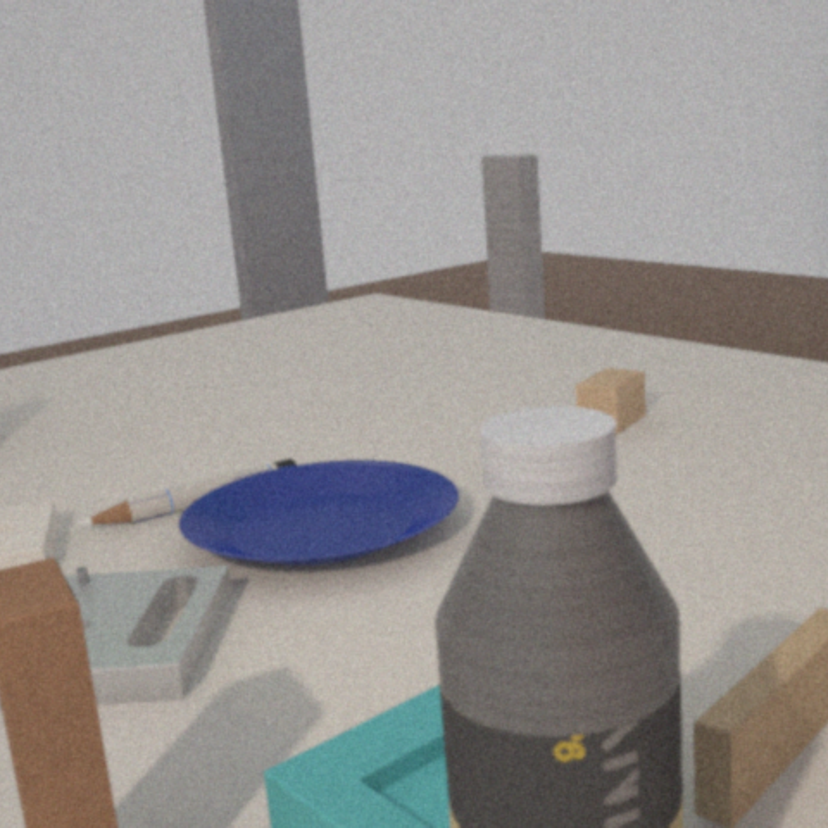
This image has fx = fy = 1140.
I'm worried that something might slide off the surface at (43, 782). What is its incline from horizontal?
approximately 90°
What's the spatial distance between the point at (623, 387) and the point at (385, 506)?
approximately 20 cm
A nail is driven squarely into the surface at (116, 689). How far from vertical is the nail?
approximately 90°
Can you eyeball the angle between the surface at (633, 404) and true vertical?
approximately 0°
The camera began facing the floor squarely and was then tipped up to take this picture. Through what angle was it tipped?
approximately 74°
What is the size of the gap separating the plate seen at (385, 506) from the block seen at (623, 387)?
approximately 14 cm
